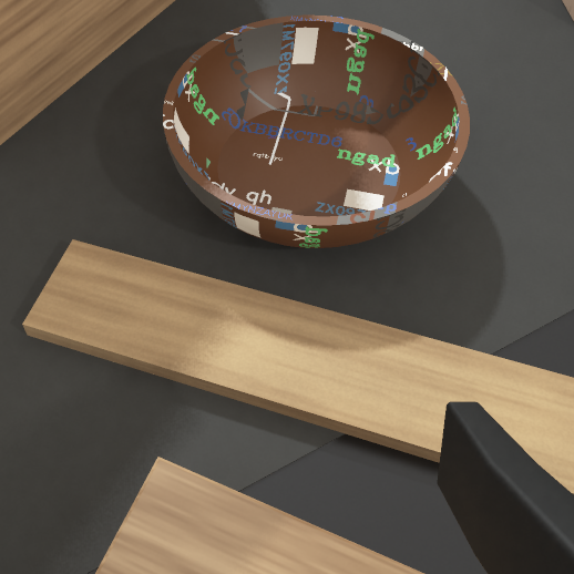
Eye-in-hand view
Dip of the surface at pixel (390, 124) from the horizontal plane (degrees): 47 deg
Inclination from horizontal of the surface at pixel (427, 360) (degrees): 0 deg
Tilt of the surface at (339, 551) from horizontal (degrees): 0 deg
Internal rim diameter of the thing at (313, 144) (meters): 0.082 m
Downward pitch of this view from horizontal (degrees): 55 deg
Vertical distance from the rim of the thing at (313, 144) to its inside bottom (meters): 0.024 m
